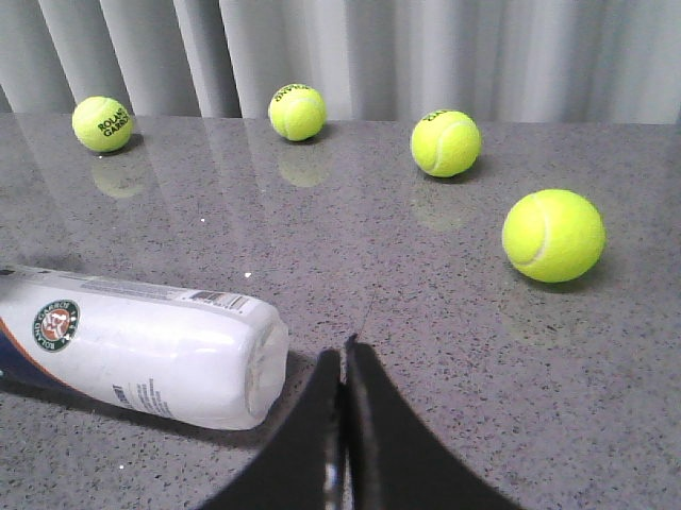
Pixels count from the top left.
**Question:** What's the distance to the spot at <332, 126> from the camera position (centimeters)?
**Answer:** 66.7 centimeters.

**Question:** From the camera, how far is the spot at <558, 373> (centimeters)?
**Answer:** 31.6 centimeters.

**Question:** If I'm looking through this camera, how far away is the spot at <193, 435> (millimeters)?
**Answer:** 304 millimeters.

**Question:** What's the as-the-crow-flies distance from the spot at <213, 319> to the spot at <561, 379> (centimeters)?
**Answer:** 20.5 centimeters.

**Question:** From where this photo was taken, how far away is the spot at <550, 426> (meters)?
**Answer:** 0.287 meters.

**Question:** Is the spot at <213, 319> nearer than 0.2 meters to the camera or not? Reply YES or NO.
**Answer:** NO.

